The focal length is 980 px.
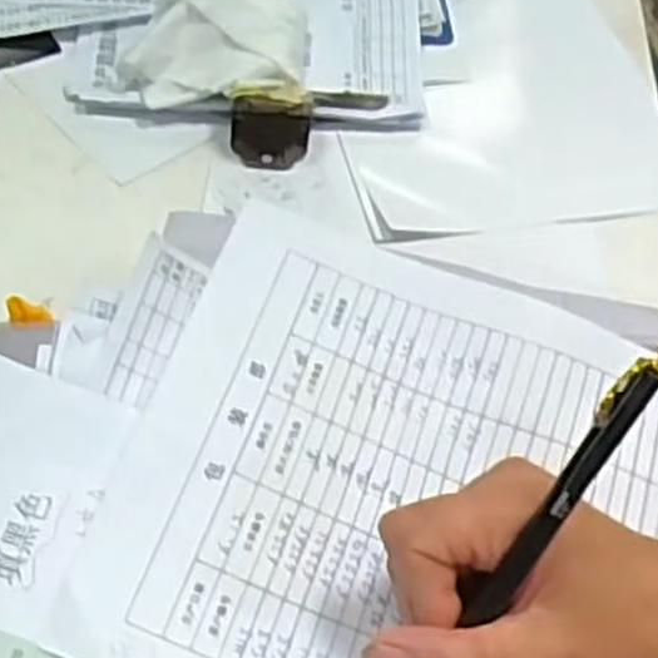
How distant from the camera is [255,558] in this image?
1.137 feet

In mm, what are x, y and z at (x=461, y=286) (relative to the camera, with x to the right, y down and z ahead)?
(57, -18, 436)

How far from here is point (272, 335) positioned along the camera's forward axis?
1.292ft

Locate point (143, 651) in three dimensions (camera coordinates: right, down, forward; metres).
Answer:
(-0.062, 0.108, 0.318)

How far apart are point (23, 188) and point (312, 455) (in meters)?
0.296

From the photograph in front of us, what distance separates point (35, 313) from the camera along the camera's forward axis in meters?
0.495

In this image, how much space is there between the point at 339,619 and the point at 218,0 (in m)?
0.428

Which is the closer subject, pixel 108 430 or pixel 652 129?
pixel 108 430

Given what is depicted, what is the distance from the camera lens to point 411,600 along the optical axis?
31.8 centimetres

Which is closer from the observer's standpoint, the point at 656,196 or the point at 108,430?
the point at 108,430

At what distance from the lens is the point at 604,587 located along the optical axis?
314 millimetres

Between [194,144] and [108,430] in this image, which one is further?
[194,144]

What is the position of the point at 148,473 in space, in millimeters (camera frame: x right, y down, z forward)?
(-65, 52, 349)

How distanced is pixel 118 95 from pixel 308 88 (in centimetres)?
12.2

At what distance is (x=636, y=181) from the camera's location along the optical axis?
0.632 metres

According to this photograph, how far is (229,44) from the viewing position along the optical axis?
62.7cm

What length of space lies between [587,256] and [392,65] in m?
0.191

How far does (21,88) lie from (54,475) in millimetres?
361

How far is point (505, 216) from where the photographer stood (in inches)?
23.58

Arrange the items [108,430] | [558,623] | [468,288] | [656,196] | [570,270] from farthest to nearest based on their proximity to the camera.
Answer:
[656,196] > [570,270] > [468,288] > [108,430] > [558,623]

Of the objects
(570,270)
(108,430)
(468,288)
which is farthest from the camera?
(570,270)

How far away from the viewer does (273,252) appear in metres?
0.418

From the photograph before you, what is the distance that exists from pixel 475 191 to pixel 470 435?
0.805 ft
